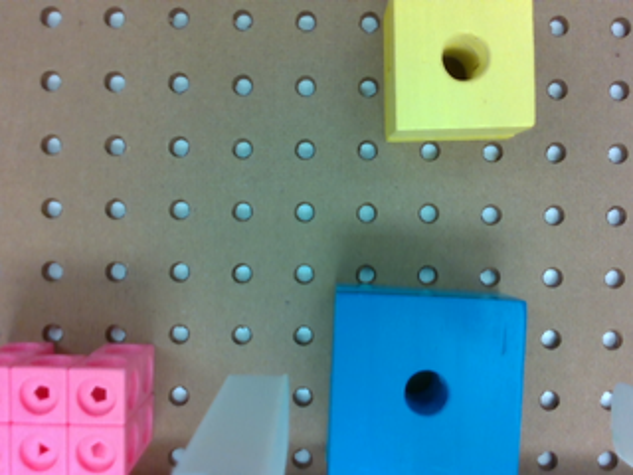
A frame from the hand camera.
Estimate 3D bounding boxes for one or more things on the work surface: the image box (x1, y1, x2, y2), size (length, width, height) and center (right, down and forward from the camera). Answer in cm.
pink plastic cube: [69, 344, 154, 426], [2.1, 2.1, 3.9], [-7.4, 5.3, 22.8] cm

